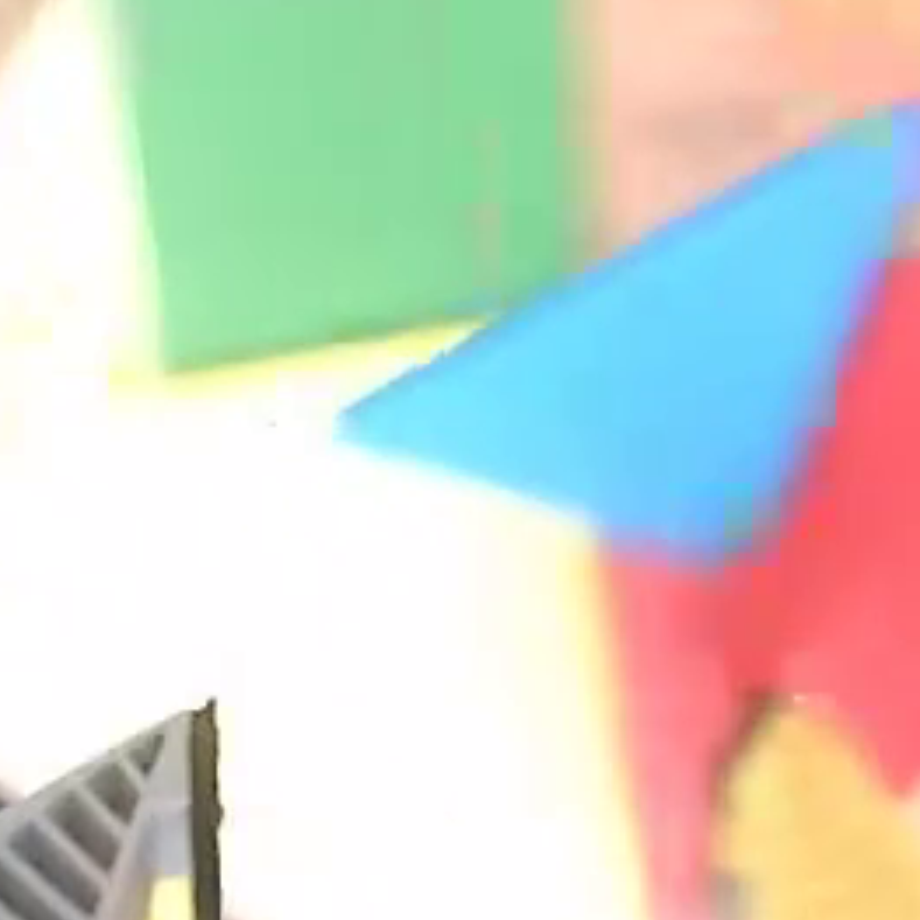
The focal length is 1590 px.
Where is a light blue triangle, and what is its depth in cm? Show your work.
Location: (683, 348)
Edges: (625, 250), (776, 514)
Size in the image = √((776 - 625)² + (514 - 250)²) = 304 px
Actual size ≈ 2.5 cm
Depth = focal length · actual size / size in the image = 1590 · 2.5 / 304 = 13.1 cm
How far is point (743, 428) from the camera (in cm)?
12.6
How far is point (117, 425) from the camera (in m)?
0.131
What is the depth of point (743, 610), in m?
0.132
